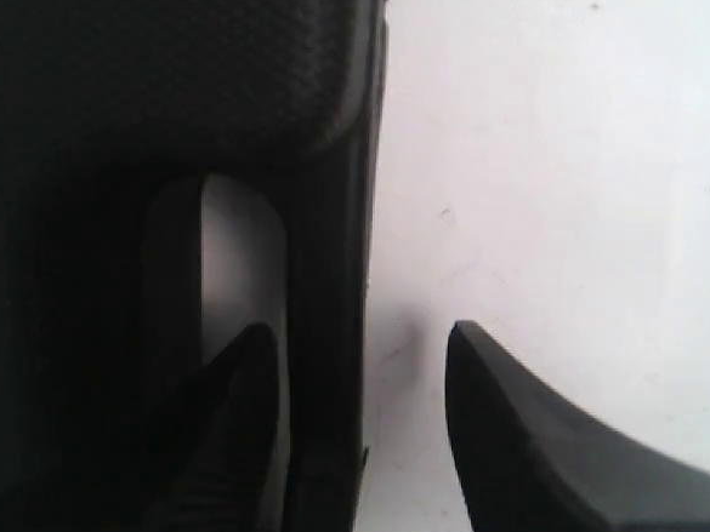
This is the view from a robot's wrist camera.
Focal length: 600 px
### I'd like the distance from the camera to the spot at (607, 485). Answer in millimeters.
Approximately 63 mm.

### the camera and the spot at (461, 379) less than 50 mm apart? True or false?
False.

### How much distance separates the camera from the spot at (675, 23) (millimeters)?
Approximately 117 mm.

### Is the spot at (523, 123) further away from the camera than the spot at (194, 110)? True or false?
True.

